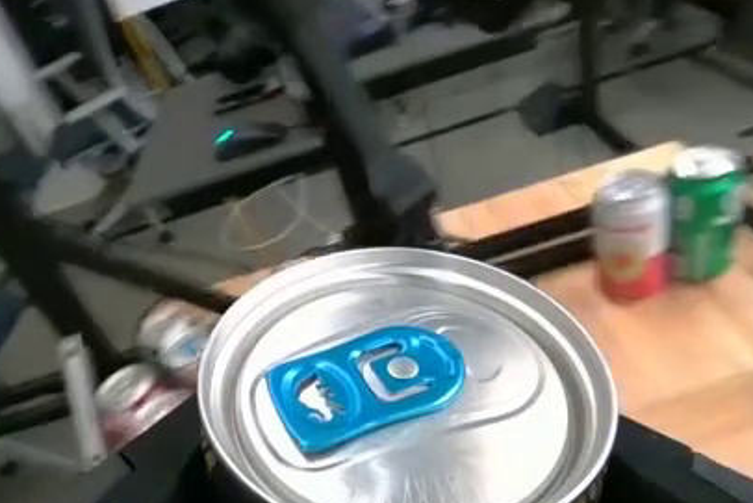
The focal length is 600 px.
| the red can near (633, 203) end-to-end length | 13 cm |
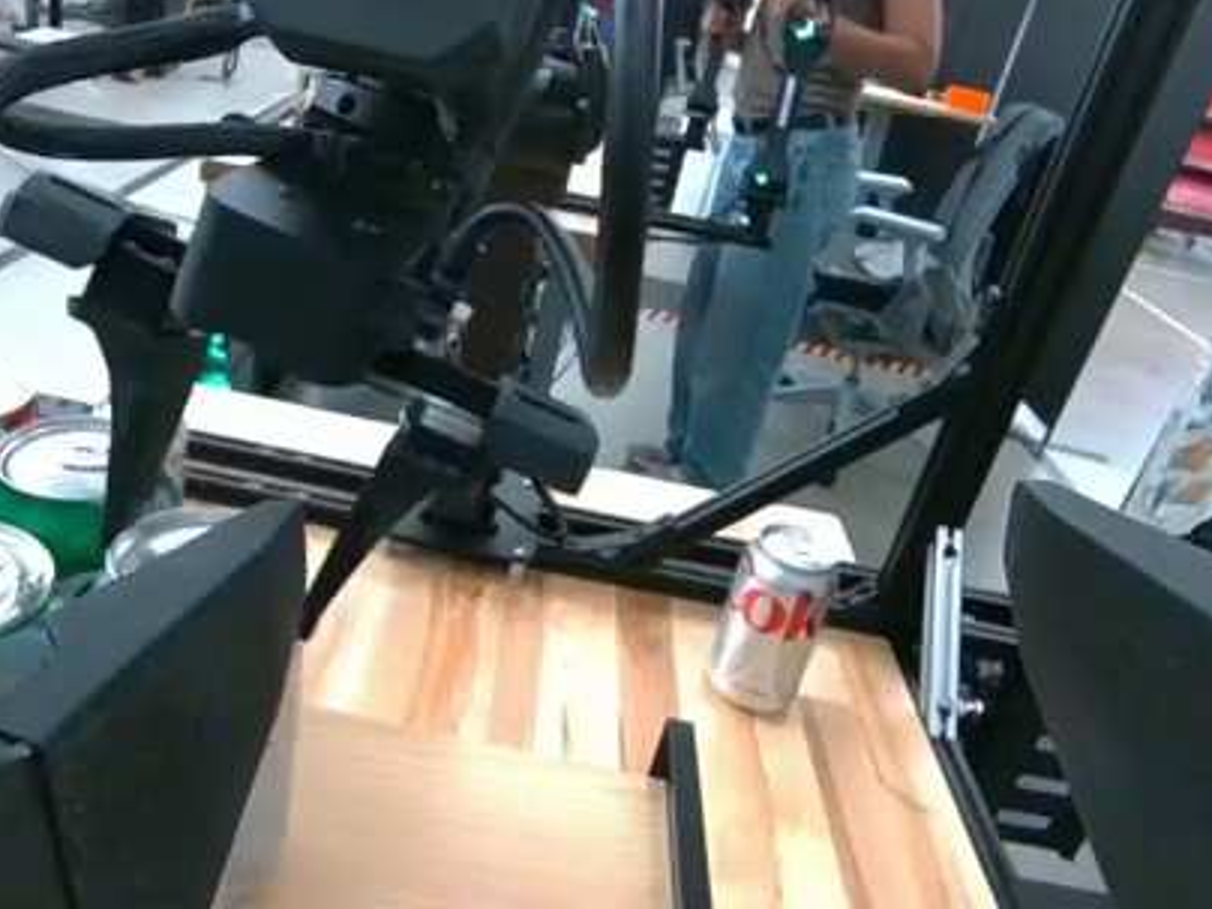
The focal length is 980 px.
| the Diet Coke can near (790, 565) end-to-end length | 13 cm |
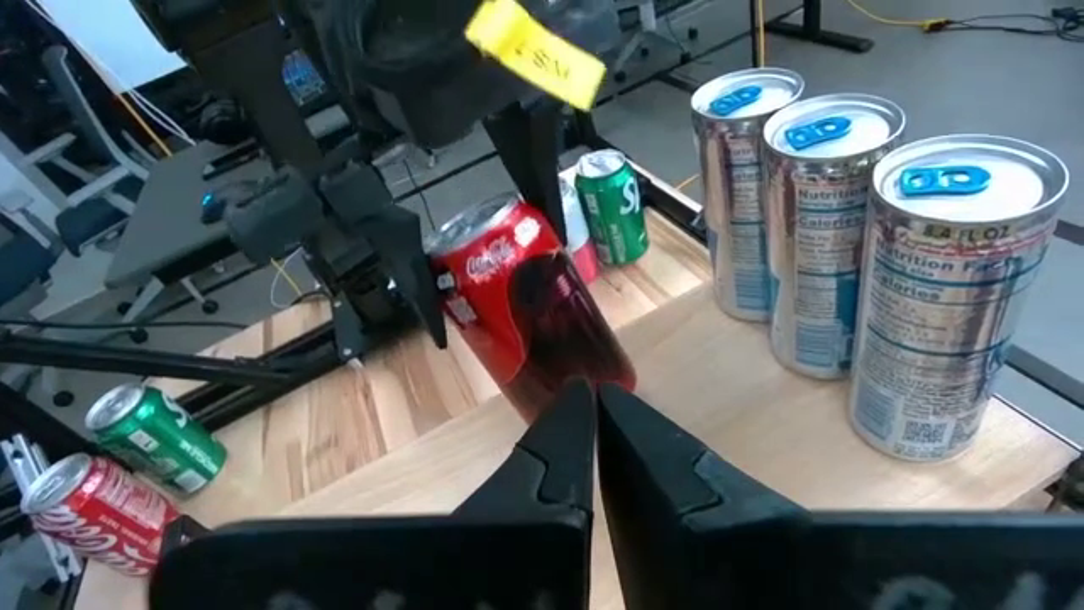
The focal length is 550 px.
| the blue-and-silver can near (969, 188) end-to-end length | 14 cm |
